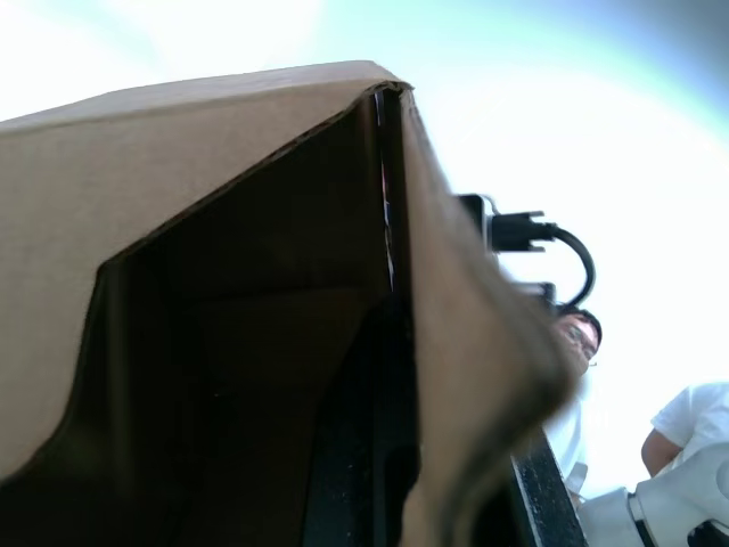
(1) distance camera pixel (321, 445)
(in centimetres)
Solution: about 6.2 centimetres
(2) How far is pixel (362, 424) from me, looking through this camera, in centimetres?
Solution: about 6.2 centimetres
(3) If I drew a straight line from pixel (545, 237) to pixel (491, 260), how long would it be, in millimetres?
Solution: about 174 millimetres
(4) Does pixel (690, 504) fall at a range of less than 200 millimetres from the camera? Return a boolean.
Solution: false
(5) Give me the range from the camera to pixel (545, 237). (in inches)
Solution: about 8.6 inches
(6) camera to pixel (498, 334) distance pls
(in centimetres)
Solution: about 5.1 centimetres
